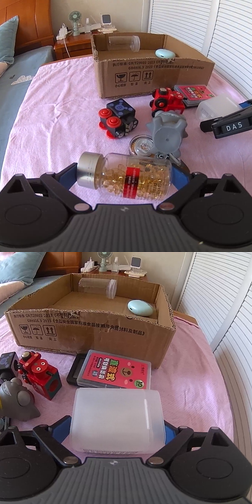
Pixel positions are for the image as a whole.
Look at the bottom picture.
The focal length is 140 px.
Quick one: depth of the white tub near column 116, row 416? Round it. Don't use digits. Twelve centimetres.
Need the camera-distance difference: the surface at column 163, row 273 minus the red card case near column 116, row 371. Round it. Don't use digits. Seventy-eight centimetres.
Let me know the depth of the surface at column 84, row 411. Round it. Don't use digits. Twelve centimetres.
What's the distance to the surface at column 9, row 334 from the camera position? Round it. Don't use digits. Twenty-three centimetres.
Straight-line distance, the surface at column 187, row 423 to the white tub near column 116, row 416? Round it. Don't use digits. Ten centimetres.
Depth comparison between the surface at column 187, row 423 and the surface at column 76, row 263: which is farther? The surface at column 76, row 263.
